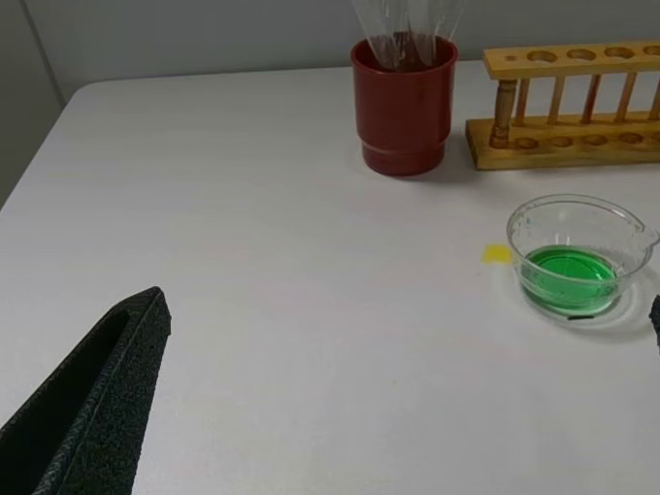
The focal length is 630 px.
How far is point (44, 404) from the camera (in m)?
0.089
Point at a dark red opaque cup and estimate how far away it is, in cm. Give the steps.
Location: (404, 100)
Edge pixels: (356, 108), (451, 106)
Apparent size = sqrt((451 - 356)^2 + (108 - 106)^2) = 95 px
True size ≈ 7.4 cm
Depth = focal length * true size / apparent size = 630 * 7.4 / 95 = 49.1 cm
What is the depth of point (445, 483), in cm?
31.3
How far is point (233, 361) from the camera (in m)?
0.379
